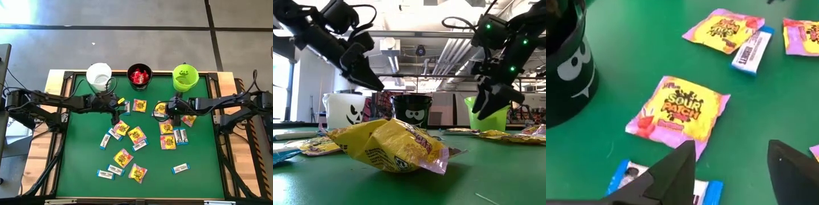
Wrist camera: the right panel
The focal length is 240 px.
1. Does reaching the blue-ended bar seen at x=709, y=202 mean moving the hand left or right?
Looks like left.
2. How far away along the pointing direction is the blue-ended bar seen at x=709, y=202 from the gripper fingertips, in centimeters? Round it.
Looks like 6 cm.
